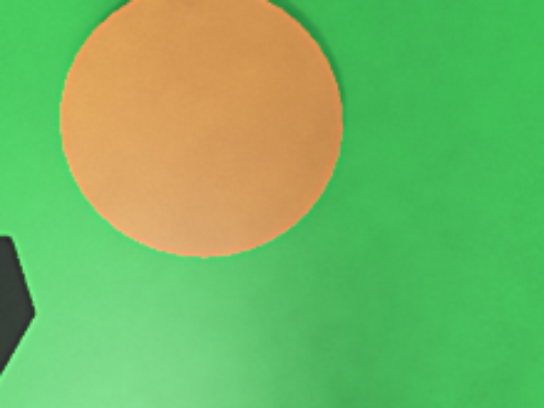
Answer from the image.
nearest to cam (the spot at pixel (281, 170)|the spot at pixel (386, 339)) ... spot at pixel (281, 170)
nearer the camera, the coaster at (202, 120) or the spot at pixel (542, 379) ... coaster at (202, 120)
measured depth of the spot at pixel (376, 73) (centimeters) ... 18.2
